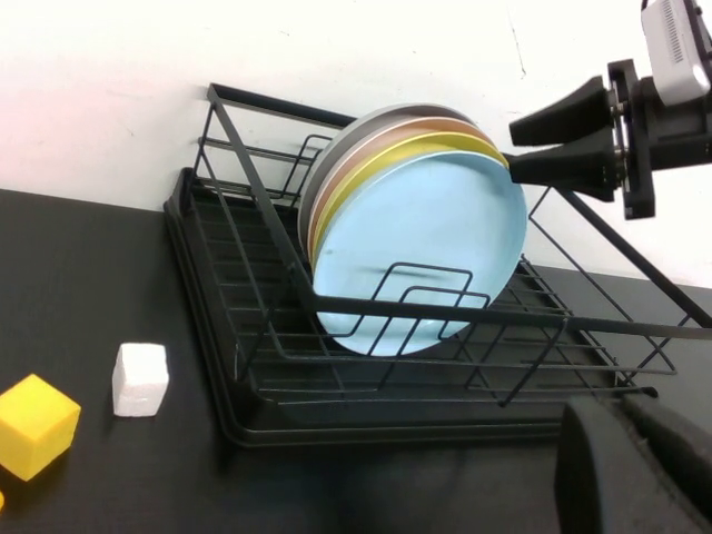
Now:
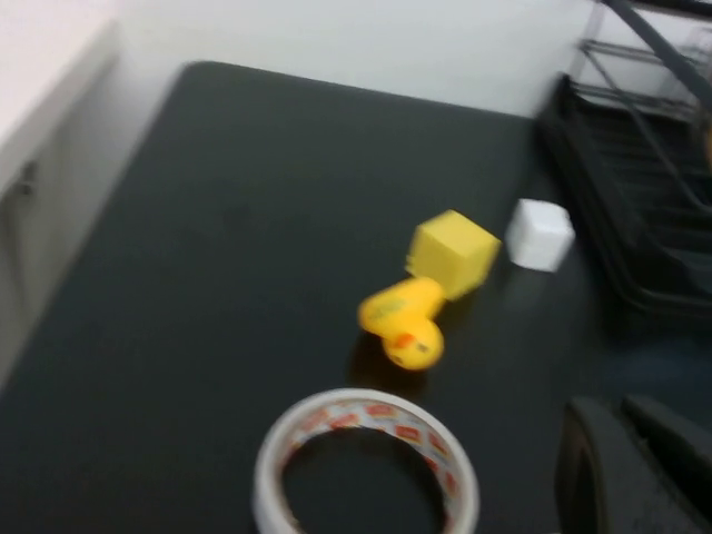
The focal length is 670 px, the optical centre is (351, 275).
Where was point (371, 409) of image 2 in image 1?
out of view
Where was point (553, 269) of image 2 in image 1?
[156, 413]
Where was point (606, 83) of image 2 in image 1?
[234, 178]
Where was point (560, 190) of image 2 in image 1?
[179, 304]
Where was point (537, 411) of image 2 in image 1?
out of view
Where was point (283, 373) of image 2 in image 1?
out of view
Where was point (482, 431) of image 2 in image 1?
out of view
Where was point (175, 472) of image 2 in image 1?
out of view
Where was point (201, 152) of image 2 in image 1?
out of view
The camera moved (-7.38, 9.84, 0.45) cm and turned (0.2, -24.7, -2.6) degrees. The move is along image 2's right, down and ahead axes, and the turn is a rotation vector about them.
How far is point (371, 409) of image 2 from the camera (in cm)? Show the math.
Match in image 1: out of view, so can't triangulate
Depth by eye ~ 33.8 cm
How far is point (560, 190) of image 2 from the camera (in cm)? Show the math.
Match in image 1: (179, 304)
Lens distortion: small
Without the rotation = (179, 304) rotated by (-0.2, 24.7, 2.6) degrees = (471, 305)
Shift in y = 305 - 190 = 115 px
Pixels from centre = 305 - 275 = 30 px
Depth = (focal length * move down - pixels from centre * move ahead) / shift = (670 * 9.84 - 30 * 0.45) / 115 = (6592.8 - 13.5) / 115 = 6579.3 / 115 = 57.2 cm
